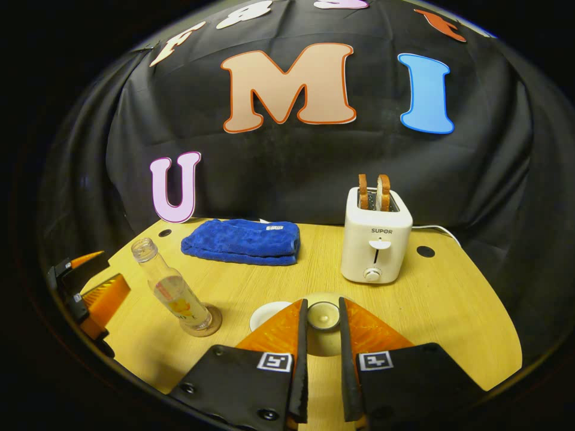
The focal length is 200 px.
Prompt: Tell which is farther away: pixel x=269, y=295 or pixel x=391, y=158.
Response: pixel x=391, y=158

Prompt: In terms of distance to the camera, which is greater: pixel x=353, y=236 or pixel x=269, y=312?
Response: pixel x=353, y=236

Prompt: Depth reading at pixel x=248, y=258? Use centimeters. Leave out the unit.
Response: 46

